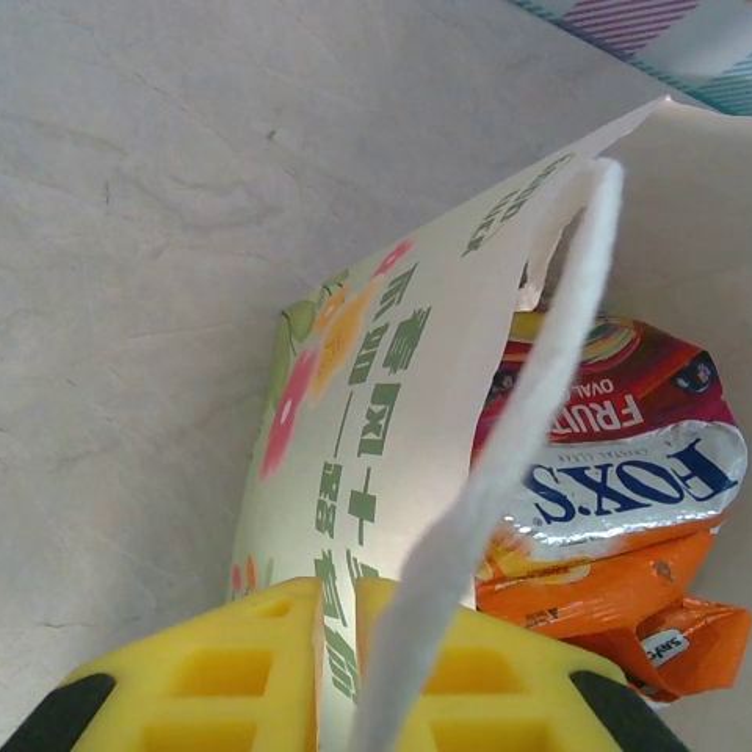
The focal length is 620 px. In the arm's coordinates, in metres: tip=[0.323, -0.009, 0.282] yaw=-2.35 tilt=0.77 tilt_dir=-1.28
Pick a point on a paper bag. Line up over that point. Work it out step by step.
Paper bag: at (732, 226)
Going straight down, the gripper lands at: (128, 537)
Offset right in the picture ≈ 0.157 m
Offset up in the picture ≈ 0.104 m
Picture right, in the arm's axes = (cos(yaw), sin(yaw)) = (cos(-2.35), sin(-2.35)) = (-0.703, -0.711)
Picture up, in the arm's axes = (-sin(yaw), cos(yaw)) = (0.711, -0.703)
Move = offset right × picture right + offset up × picture up = 0.157 × (-0.703, -0.711) + 0.104 × (0.711, -0.703) = (-0.036, -0.185) m
Target = tip + move = (0.323, -0.009) + (-0.036, -0.185) = (0.287, -0.194) m
Length of the move = √((-0.036)² + (-0.185)²) = 0.188 m
Lined up before moving (within 0.02 m)? 0.188 ≥ 0.02, so no
